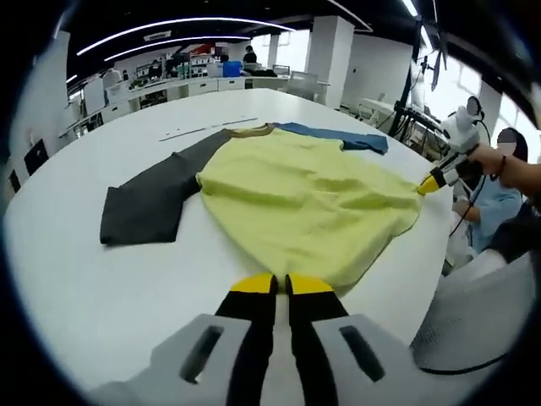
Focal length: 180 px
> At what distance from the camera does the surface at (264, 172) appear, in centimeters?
26.5
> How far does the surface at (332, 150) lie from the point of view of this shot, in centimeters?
34.9
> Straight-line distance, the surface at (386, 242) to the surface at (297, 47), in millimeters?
5569
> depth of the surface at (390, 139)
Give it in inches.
21.2
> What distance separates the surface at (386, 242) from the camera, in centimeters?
19.5
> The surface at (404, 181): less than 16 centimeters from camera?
no
